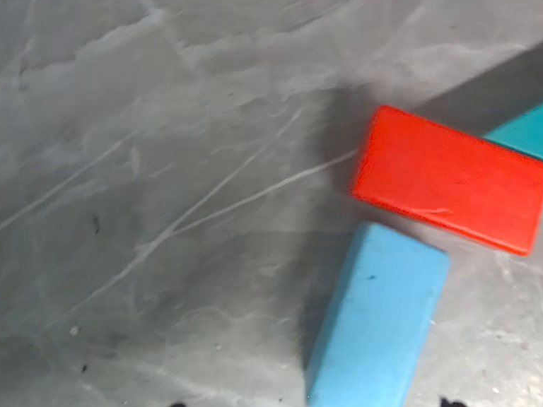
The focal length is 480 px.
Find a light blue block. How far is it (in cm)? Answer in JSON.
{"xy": [377, 325], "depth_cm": 14.8}
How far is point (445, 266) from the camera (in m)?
0.150
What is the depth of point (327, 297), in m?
0.176
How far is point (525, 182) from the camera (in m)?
0.152
